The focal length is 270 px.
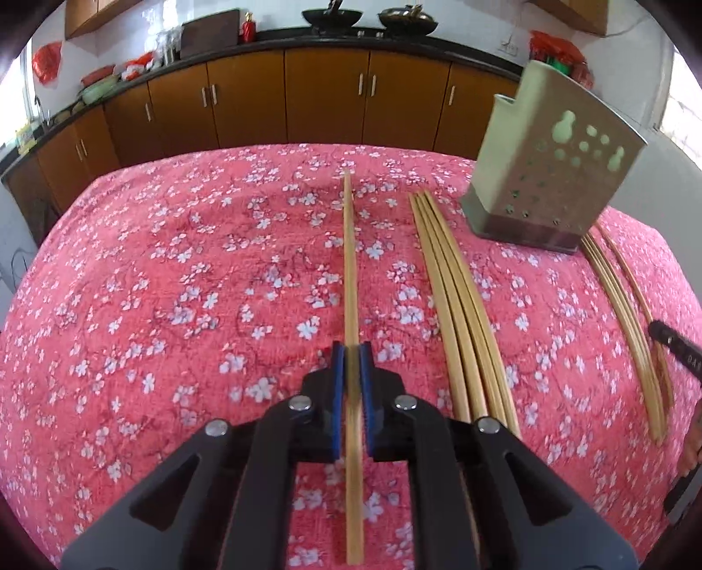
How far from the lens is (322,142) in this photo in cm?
122.9

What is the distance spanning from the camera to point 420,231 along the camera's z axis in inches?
7.25

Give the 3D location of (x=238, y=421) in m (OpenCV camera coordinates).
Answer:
(-0.050, 0.061, 0.103)

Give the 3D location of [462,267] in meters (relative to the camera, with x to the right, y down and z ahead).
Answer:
(0.074, -0.012, 0.164)

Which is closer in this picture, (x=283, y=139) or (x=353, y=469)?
(x=353, y=469)

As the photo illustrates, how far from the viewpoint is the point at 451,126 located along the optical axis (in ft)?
3.741

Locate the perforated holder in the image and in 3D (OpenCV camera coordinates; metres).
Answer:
(549, 176), at (0.142, -0.078, 0.140)

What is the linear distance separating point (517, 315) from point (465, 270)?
1.81 inches

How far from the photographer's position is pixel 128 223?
180 millimetres

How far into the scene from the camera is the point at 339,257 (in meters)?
0.167

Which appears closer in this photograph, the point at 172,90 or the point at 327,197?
the point at 327,197

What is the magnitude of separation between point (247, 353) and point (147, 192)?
226 mm

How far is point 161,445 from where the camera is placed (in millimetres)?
88

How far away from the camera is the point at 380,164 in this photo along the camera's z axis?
24.7 centimetres

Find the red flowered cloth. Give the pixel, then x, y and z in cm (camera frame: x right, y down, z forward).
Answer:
(176,285), at (-10.9, 0.0, 14.5)

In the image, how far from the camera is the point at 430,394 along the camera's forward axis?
0.386 ft

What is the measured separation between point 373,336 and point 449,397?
50mm

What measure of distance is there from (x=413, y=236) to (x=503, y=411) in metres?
0.128
